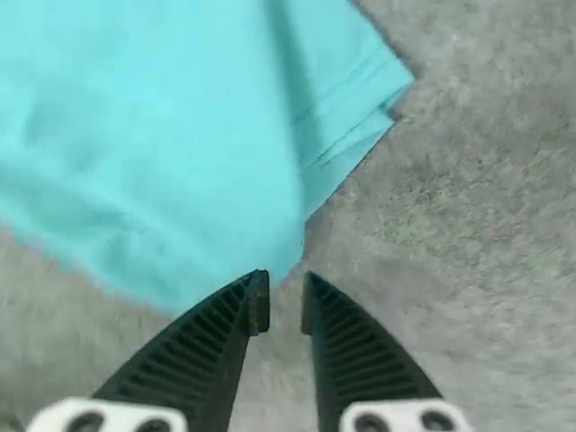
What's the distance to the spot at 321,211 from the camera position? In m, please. Approximately 0.197 m
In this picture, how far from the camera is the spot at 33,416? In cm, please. Approximately 23.2 cm
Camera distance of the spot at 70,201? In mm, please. Approximately 186 mm
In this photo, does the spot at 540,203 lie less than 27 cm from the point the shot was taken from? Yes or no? Yes
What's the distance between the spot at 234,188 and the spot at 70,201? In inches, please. Approximately 2.9 in
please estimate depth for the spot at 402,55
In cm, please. Approximately 17.4 cm
